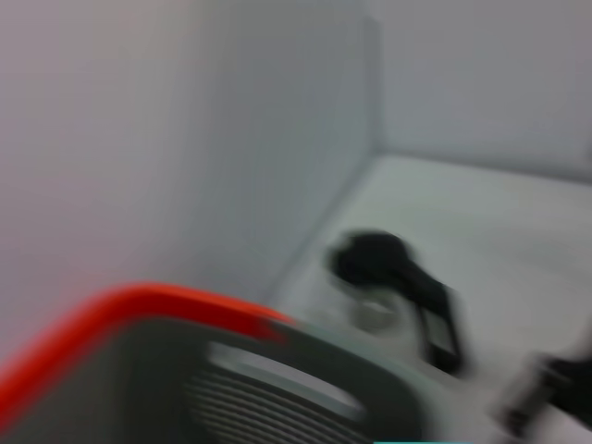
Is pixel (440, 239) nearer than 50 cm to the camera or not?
no
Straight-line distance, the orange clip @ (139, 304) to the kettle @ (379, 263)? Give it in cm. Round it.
22 cm
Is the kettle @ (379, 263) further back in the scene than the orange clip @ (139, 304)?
yes
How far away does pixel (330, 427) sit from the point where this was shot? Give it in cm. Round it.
39 cm
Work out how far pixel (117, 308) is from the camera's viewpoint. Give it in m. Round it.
0.41 m
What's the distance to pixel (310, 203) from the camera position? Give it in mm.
757 mm
